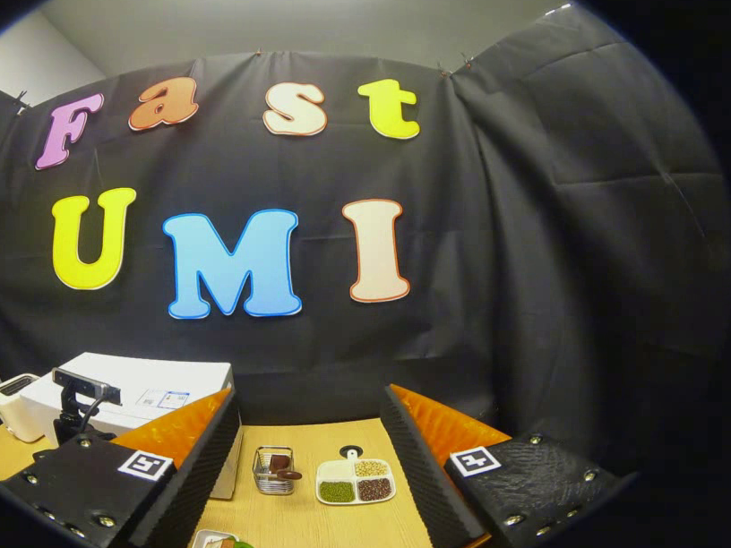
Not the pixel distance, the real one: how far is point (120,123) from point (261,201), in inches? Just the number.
21.8

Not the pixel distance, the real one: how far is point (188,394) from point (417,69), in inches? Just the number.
52.0

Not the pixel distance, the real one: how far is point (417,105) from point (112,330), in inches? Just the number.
48.6

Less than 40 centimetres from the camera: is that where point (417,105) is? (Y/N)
N.

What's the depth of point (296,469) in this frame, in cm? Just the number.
48.5

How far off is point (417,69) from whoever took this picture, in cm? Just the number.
82.4

